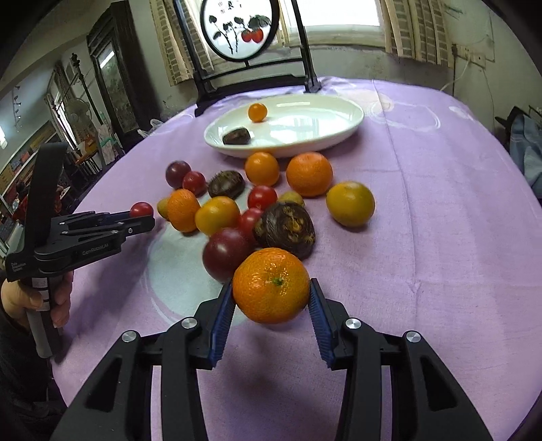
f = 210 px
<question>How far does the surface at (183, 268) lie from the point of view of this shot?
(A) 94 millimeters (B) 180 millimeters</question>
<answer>B</answer>
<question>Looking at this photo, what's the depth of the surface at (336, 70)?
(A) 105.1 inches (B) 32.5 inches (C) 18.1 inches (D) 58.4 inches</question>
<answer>B</answer>
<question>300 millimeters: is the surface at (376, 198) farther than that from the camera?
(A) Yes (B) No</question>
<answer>B</answer>
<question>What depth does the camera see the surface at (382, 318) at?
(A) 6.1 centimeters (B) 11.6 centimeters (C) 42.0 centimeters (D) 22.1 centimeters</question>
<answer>B</answer>
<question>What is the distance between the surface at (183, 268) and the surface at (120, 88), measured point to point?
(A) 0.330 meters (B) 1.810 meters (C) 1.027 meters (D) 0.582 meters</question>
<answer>B</answer>
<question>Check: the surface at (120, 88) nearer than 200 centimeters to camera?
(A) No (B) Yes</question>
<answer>B</answer>
